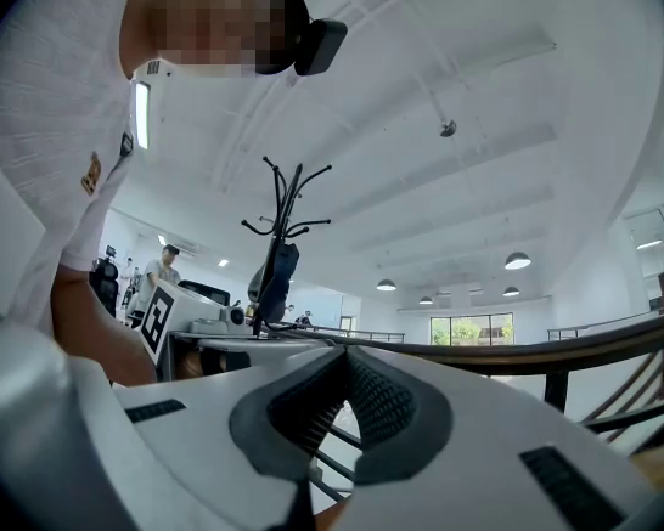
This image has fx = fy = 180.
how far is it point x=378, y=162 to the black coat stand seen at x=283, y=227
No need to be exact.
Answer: 3.1 metres
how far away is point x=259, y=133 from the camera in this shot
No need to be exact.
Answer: 2.6 metres
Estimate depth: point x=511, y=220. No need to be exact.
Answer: 3.4 metres
